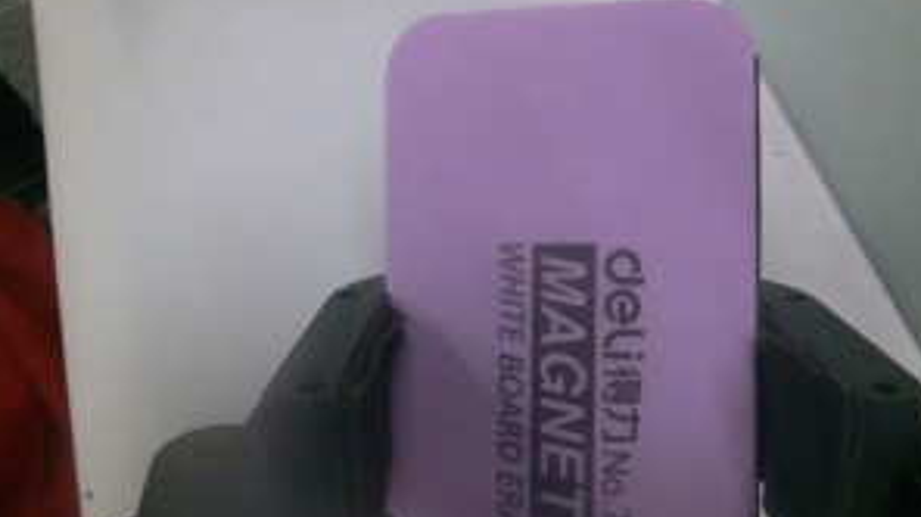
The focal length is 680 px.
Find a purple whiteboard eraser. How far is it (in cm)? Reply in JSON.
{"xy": [570, 247], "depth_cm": 8.0}
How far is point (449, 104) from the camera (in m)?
0.085
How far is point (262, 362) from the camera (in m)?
0.161
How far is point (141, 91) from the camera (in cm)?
19.1
